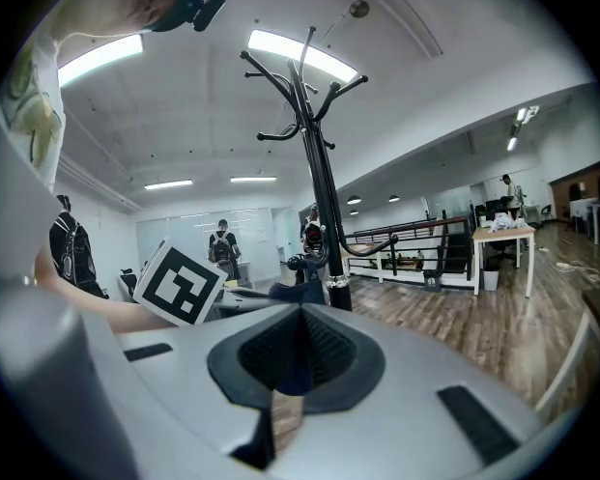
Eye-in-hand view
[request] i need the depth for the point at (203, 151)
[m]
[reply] 3.01 metres
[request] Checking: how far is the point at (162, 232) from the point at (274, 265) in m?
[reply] 3.68 metres
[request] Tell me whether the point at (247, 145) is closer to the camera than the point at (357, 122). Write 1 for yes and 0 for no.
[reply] 0
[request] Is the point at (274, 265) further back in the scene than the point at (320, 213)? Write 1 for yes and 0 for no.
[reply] 1
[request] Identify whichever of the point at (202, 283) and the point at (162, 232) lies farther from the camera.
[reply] The point at (162, 232)
